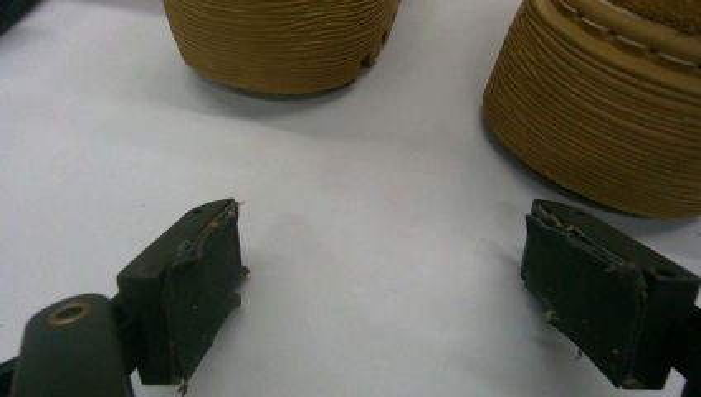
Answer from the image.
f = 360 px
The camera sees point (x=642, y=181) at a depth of 99 millimeters.
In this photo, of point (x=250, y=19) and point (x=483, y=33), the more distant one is point (x=483, y=33).
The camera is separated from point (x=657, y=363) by 61 millimeters.
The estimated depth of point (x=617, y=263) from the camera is 62 millimeters.
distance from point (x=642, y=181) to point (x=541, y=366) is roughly 58 millimeters
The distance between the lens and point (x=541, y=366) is 91 millimeters.
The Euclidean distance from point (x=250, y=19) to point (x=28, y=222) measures 95 millimeters.
